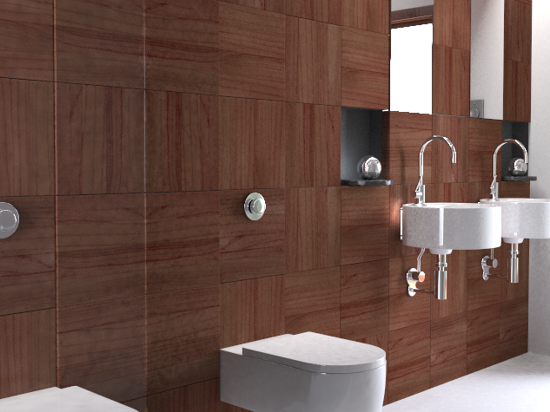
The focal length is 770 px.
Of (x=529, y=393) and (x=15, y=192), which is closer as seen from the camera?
(x=529, y=393)

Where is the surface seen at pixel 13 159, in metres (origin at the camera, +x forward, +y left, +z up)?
(2.12, 0.70, 0.13)

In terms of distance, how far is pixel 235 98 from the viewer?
6.84 feet

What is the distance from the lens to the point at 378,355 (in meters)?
1.77

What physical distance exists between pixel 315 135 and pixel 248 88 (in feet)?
0.90

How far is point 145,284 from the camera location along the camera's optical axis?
2.42 m

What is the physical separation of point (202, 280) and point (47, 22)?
33.0 inches

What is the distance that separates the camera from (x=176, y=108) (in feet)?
7.47

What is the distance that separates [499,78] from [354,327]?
26.5 inches

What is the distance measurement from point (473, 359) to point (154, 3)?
1.43 m

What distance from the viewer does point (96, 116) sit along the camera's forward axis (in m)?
2.27

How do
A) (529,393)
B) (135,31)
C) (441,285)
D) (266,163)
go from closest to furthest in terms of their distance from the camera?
(529,393), (441,285), (266,163), (135,31)

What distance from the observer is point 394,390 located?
68.4 inches

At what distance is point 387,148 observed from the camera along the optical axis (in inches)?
67.8

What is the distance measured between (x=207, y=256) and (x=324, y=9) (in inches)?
30.6

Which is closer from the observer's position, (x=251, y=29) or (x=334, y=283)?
(x=334, y=283)

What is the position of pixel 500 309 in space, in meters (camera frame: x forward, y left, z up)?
(1.53, -0.46, -0.21)

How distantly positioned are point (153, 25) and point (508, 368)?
4.79ft

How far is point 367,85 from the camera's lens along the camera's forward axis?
5.77 ft

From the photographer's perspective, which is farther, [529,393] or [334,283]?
[334,283]

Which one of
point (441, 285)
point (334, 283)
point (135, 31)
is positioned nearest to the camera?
point (441, 285)

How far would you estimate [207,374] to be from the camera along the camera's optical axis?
2220mm

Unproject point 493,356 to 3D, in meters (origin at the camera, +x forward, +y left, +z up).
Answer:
(1.55, -0.44, -0.31)
